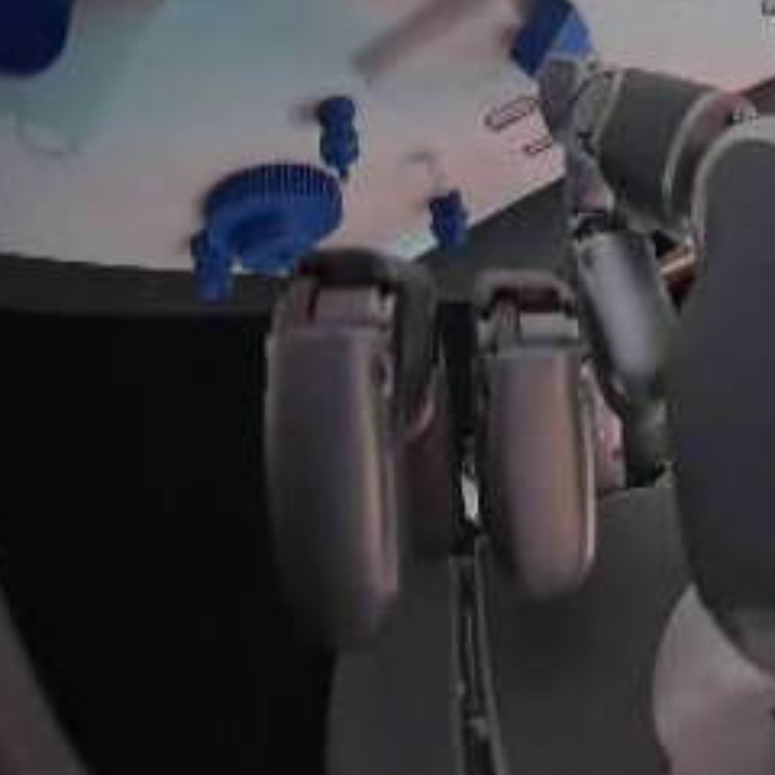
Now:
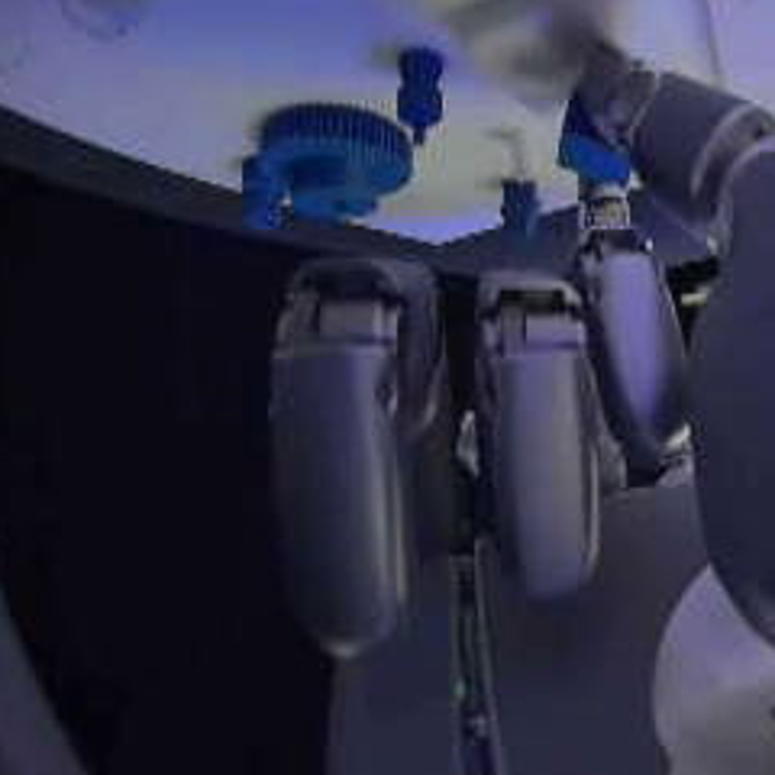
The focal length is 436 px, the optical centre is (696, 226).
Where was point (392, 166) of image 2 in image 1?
[323, 208]
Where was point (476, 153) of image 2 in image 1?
[397, 180]
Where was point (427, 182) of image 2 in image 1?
[356, 217]
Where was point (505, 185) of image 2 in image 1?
[430, 204]
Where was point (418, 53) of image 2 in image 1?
[332, 101]
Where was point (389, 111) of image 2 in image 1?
[314, 159]
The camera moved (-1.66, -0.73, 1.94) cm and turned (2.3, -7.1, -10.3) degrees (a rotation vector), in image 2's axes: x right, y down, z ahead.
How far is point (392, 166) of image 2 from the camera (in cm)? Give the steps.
In image 1: (323, 208)
Lens distortion: too large to triangulate
Depth ~ 14.1 cm
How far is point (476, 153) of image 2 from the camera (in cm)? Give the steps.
In image 1: (397, 180)
Lens distortion: too large to triangulate
Depth ~ 18.0 cm
